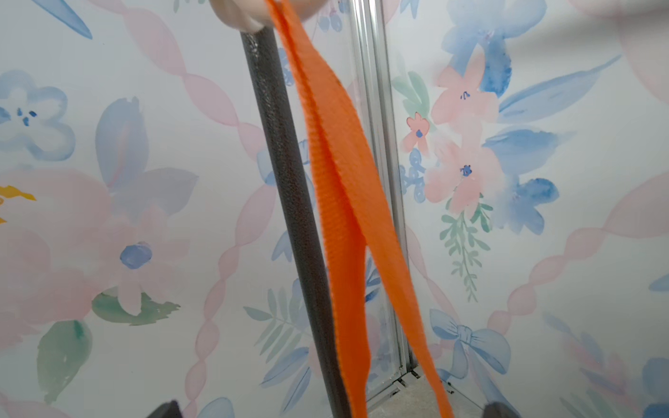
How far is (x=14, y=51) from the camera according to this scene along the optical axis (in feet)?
0.972

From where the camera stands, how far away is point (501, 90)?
353 mm

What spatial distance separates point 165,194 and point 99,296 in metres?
0.126

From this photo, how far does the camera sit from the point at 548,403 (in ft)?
1.246

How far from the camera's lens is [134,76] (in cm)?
34.5

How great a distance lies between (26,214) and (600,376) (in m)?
0.603

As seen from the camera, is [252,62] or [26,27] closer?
[252,62]

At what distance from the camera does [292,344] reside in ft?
1.593

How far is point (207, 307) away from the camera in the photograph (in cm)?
41.0

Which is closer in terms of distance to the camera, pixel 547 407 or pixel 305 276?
pixel 305 276

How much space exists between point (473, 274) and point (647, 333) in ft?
0.603

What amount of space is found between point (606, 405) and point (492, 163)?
0.274 meters

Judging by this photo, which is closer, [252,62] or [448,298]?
[252,62]

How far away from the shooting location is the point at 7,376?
314 mm

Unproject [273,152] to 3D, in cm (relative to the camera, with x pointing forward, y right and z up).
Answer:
(17.3, -3.3, 2.7)

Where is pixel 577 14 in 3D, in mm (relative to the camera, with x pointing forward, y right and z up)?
(287, 208, 154)

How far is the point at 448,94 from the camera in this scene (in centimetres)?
40.7

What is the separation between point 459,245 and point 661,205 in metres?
0.215

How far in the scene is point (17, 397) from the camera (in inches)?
12.60

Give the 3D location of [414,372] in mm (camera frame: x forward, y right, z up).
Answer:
(569, 149, -285)

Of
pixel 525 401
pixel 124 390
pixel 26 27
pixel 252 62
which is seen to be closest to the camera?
pixel 252 62

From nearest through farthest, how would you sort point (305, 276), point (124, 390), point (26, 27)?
point (305, 276), point (26, 27), point (124, 390)

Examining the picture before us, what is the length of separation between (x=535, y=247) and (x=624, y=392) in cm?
15.7
